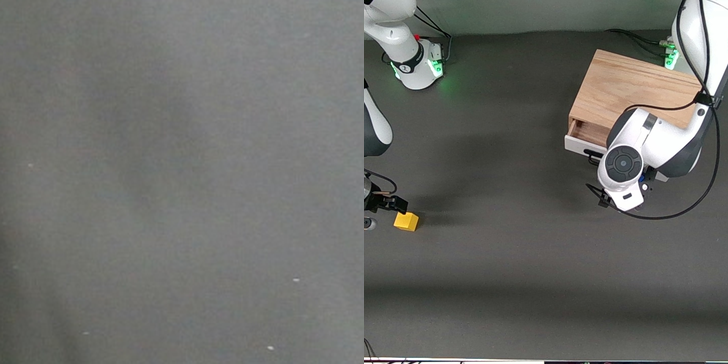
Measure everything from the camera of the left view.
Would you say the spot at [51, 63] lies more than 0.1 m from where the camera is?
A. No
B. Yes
B. Yes
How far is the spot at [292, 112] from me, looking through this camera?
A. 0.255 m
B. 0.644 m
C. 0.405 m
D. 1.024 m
A. 0.255 m
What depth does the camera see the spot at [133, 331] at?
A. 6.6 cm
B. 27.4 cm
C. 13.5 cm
B. 27.4 cm
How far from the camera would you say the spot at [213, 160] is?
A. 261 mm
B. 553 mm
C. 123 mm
A. 261 mm
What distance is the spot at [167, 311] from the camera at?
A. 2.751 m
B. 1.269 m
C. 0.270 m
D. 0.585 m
C. 0.270 m
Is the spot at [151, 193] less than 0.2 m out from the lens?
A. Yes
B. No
B. No
